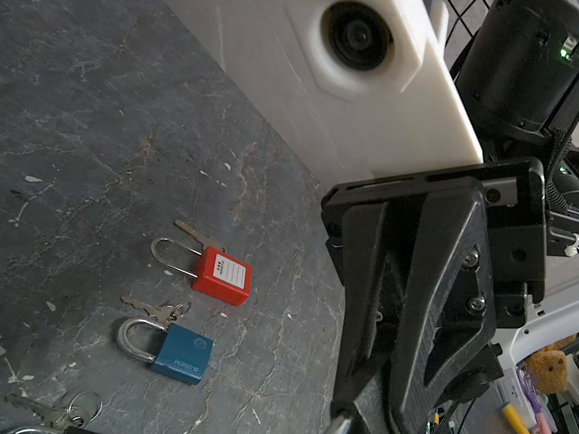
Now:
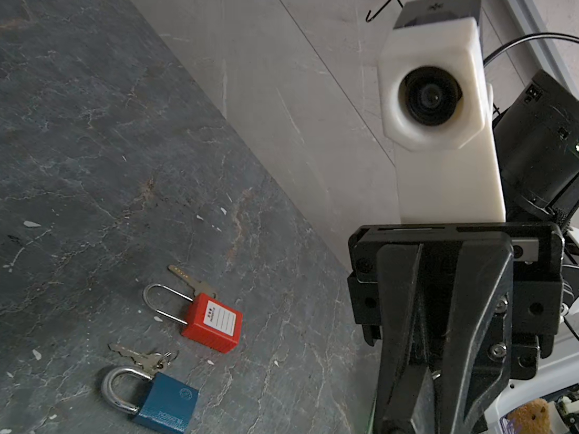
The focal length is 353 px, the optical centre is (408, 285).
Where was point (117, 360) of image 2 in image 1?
[130, 311]
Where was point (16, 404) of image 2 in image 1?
[36, 352]
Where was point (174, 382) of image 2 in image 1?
[188, 333]
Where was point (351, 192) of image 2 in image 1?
[358, 144]
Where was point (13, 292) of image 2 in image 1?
[21, 246]
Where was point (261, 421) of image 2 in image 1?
[277, 370]
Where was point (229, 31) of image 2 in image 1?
out of view
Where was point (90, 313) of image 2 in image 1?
[99, 267]
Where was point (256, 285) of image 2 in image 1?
[265, 240]
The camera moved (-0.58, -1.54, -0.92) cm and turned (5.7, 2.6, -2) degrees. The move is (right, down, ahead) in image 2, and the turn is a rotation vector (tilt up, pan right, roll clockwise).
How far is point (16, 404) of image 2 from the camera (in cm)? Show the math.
Same point in image 1: (36, 352)
Lens distortion: small, but non-square pixels can throw off triangulation
Depth by eye ≈ 20.9 cm
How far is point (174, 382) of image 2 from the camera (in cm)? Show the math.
Same point in image 1: (188, 333)
Lens distortion: small, but non-square pixels can throw off triangulation
Depth by eye ≈ 28.0 cm
